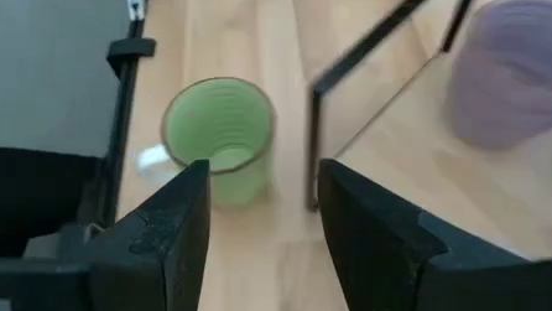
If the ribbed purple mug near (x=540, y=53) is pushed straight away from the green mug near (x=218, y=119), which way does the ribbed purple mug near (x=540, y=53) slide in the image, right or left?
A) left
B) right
B) right

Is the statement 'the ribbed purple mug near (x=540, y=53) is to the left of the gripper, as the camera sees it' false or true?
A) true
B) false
B) false

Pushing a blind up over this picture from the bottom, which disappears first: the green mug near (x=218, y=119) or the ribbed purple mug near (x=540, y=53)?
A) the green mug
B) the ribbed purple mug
A) the green mug

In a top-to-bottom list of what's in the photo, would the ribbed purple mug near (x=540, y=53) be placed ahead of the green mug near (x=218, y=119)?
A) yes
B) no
A) yes

